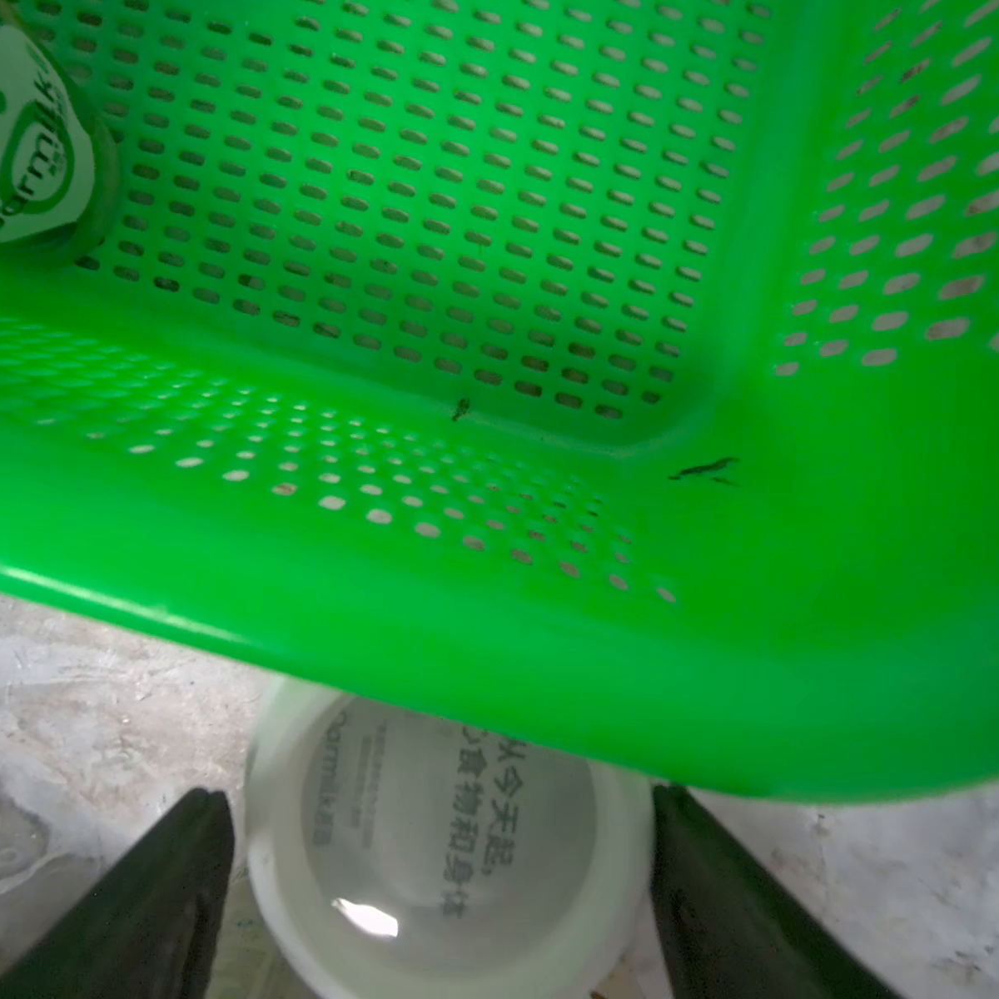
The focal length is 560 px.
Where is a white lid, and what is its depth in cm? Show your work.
Location: (452, 851)
Edge pixels: (246, 823), (634, 923)
Apparent size = sqrt((634 - 246)^2 + (923 - 823)^2) = 401 px
True size: about 6.3 cm
Distance = focal length * true size / apparent size = 560 * 6.3 / 401 = 8.8 cm
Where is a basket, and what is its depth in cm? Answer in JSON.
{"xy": [635, 383], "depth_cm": 15.5}
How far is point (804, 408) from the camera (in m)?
0.125
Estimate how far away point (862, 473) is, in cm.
10.1
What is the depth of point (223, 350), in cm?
15.5
